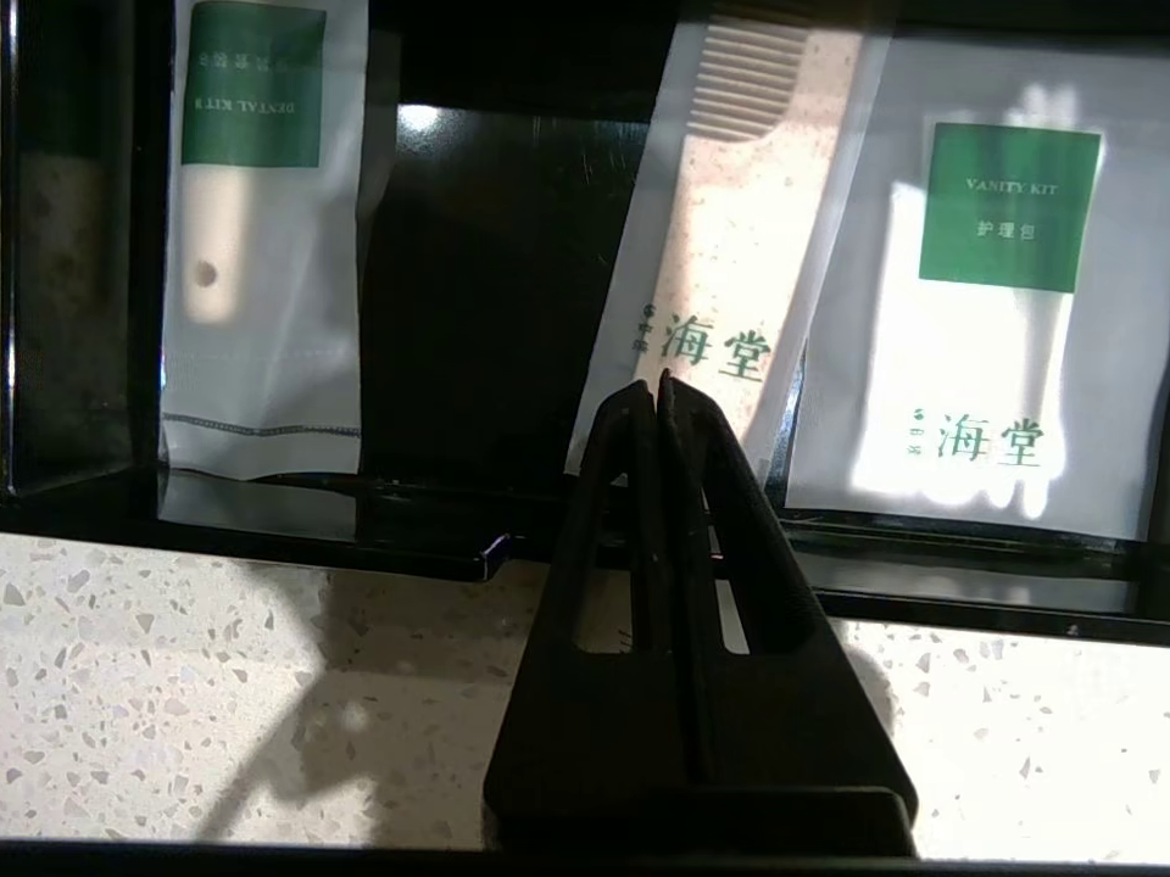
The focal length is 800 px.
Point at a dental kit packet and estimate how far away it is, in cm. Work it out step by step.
Pixel: (261, 243)
Opposite edges: (168, 236), (355, 241)
Apparent size = sqrt((355 - 168)**2 + (241 - 236)**2) = 187 px
Real size ~ 3.7 cm
Depth = focal length * real size / apparent size = 800 * 3.7 / 187 = 15.8 cm
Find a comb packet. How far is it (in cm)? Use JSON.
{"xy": [718, 243], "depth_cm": 15.0}
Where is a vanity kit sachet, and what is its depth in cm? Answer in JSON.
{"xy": [1003, 305], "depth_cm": 14.7}
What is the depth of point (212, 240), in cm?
15.3
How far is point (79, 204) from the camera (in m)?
0.141
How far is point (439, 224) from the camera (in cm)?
15.9
